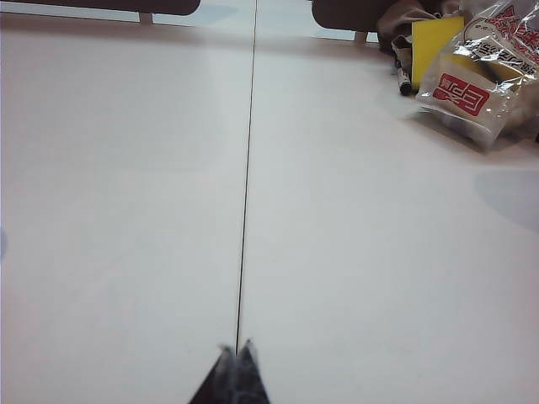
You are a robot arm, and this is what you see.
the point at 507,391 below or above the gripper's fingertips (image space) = Below
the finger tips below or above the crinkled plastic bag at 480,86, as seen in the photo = Below
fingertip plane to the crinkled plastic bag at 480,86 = 36.6 cm
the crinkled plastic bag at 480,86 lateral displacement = Right 22.6 cm
